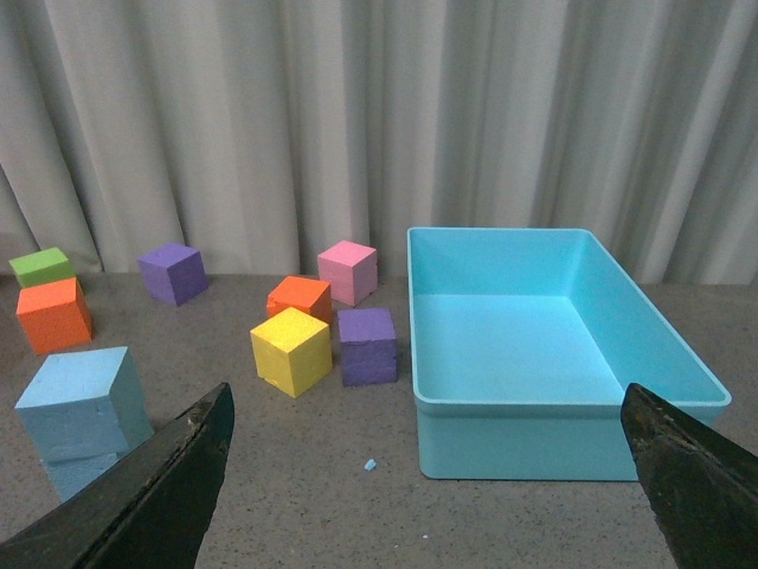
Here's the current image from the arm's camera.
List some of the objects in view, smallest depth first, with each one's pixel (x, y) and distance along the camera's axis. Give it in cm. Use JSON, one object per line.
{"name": "light blue cube", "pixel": [89, 404], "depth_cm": 33.6}
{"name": "light blue cube", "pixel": [70, 477], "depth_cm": 36.6}
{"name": "yellow cube", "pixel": [291, 349], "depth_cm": 46.4}
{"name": "purple cube", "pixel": [367, 337], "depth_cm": 48.2}
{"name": "orange cube", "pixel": [55, 315], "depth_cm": 55.0}
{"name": "orange cube", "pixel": [312, 296], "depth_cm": 55.2}
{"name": "light blue plastic bin", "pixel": [528, 344], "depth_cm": 56.6}
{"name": "pink cube", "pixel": [351, 269], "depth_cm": 62.8}
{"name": "green cube", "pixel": [50, 264], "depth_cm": 63.0}
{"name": "purple cube", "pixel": [173, 273], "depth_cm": 63.5}

